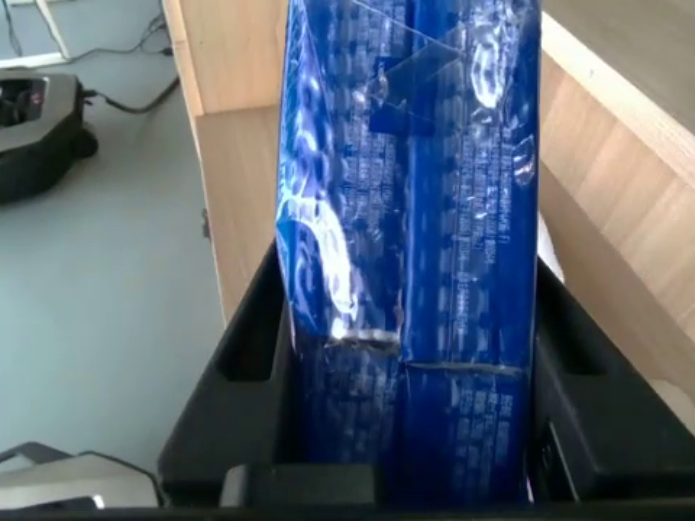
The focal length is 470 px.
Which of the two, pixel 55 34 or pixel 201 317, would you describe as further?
pixel 55 34

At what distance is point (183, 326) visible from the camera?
1362 millimetres

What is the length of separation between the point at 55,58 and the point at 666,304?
2636 mm

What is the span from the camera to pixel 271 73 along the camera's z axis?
0.717 meters

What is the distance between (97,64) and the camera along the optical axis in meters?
2.237

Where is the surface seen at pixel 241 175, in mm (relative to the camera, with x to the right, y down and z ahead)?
(-146, -117, 653)

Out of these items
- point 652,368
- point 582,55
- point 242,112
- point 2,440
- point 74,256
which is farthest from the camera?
point 74,256

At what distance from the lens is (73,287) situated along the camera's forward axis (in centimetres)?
145.2

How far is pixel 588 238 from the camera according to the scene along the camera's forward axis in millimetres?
631

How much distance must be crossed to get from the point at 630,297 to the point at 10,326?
1535 mm

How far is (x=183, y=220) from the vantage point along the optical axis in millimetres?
1629

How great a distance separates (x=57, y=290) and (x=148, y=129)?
810mm

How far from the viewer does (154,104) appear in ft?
6.771

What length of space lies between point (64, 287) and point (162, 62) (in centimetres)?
132.5

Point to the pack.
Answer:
[414,217]

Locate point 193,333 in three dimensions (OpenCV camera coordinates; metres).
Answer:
(-0.435, 0.205, 1.345)

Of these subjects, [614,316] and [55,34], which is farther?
[55,34]

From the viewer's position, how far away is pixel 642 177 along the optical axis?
0.542 m
